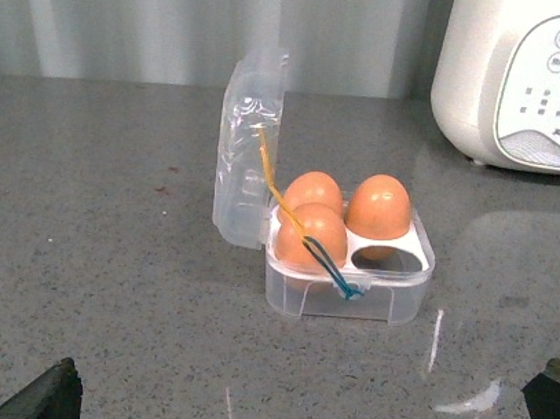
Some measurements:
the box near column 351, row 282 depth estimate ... 30.8 centimetres
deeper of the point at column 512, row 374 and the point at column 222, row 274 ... the point at column 222, row 274
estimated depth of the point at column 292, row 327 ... 31.6 centimetres
